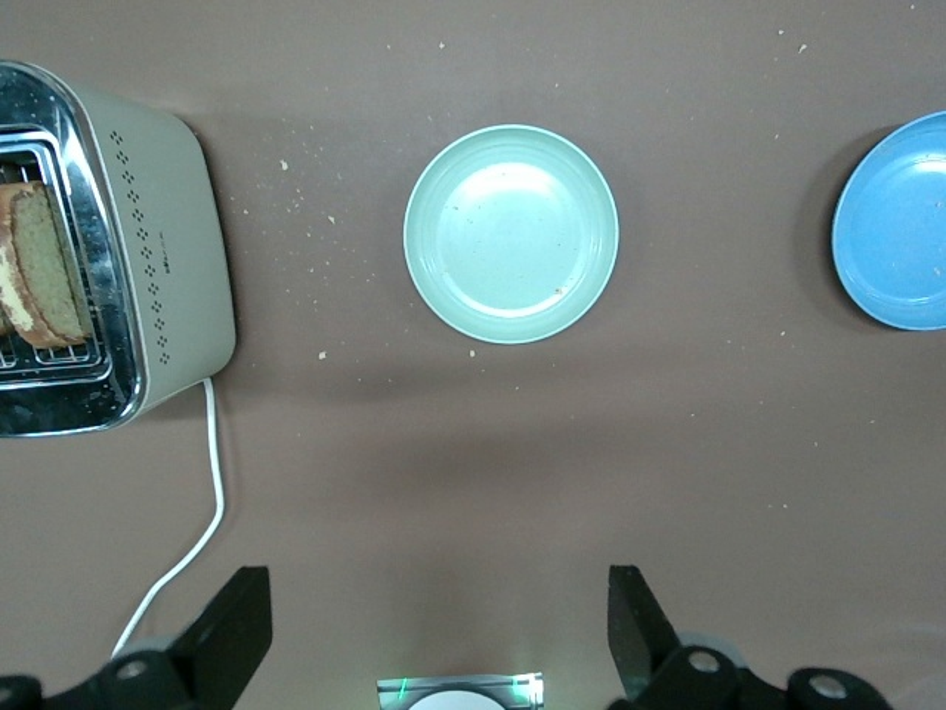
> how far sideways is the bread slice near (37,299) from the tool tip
left: 262 millimetres
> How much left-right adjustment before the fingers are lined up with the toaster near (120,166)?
left: 238 millimetres
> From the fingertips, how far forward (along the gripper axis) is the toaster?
245 millimetres
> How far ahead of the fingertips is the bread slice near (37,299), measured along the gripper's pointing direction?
195 millimetres
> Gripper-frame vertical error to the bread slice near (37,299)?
up: 83 millimetres
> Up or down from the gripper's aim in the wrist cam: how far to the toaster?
up: 176 millimetres
